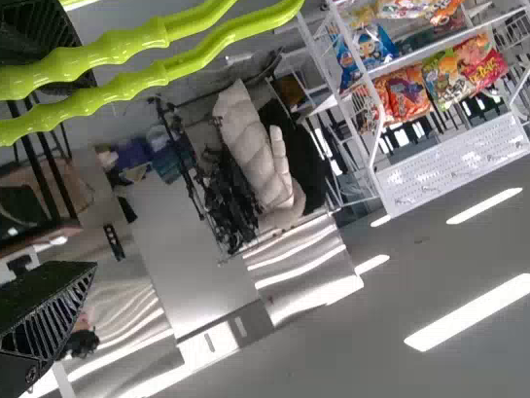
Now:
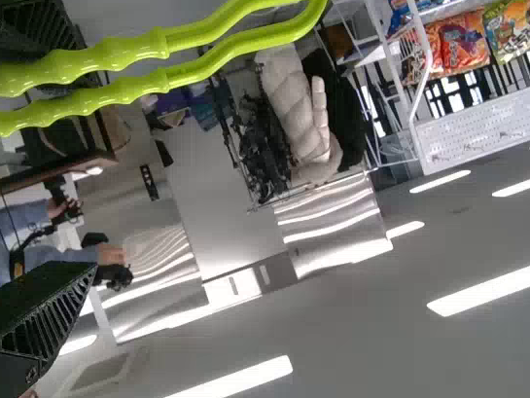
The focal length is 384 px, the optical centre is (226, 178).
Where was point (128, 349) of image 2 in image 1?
out of view
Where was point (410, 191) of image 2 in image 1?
[371, 224]
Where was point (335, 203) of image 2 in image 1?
[302, 243]
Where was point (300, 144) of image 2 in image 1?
[264, 191]
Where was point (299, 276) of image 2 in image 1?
[275, 324]
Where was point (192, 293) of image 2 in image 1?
[165, 353]
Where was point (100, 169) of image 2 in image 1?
[64, 238]
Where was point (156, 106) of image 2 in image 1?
[116, 163]
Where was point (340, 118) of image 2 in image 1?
[299, 162]
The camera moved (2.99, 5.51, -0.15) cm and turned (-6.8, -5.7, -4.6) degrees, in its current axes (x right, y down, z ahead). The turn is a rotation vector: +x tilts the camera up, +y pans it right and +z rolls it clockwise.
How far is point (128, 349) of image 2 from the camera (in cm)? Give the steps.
Match in image 1: out of view, so can't triangulate
Estimated depth ≈ 427.7 cm
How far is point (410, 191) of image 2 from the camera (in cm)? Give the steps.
Match in image 1: (371, 224)
Lens distortion: small
Corrected for the turn = (371, 224) rotated by (6.8, 5.7, 4.6) degrees = (412, 193)
Disparity in x = 412 - 410 = 2 px, too small to triangulate
Estimated depth ≈ 733.3 cm
